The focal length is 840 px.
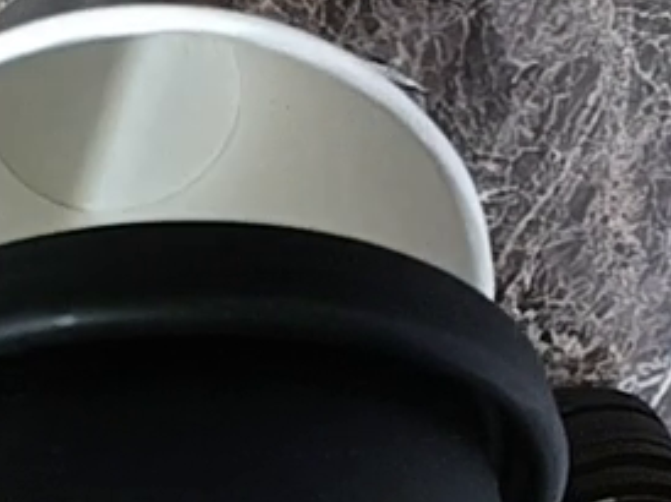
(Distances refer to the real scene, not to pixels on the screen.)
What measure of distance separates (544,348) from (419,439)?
0.21m

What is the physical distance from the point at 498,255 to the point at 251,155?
93 mm

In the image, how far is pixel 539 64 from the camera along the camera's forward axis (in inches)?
8.63

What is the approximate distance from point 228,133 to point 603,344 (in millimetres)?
160

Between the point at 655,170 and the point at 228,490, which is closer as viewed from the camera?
the point at 228,490

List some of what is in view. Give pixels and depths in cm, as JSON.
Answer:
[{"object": "round black lid", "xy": [179, 461], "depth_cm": 5.7}]

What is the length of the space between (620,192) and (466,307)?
0.641 feet

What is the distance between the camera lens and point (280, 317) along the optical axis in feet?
0.20

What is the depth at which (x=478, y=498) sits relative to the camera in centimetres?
7.1

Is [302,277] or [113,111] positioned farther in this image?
[113,111]

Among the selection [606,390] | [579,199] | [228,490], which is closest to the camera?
[228,490]

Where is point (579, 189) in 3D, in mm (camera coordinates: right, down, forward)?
(73, -17, 244)

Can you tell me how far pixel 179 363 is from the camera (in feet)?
0.20

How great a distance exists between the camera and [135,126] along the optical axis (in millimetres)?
185

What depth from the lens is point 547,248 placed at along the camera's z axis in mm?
251

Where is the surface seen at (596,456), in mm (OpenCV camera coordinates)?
(78, 60, 236)

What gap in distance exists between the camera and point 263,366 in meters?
0.06

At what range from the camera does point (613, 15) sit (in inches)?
8.60
